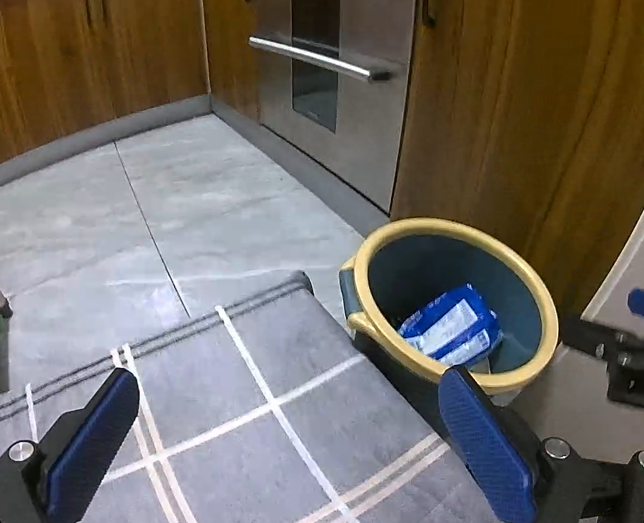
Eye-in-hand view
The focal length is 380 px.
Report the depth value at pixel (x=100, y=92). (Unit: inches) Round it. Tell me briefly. The camera sees pixel (x=100, y=92) at a depth of 45 in.
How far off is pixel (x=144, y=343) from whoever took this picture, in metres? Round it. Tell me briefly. The camera sees pixel (x=144, y=343) at a depth of 0.37 m.
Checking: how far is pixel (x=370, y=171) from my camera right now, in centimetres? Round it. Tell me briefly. The camera is separated from pixel (x=370, y=171) by 77 cm.
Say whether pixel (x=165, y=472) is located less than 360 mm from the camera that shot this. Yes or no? Yes.
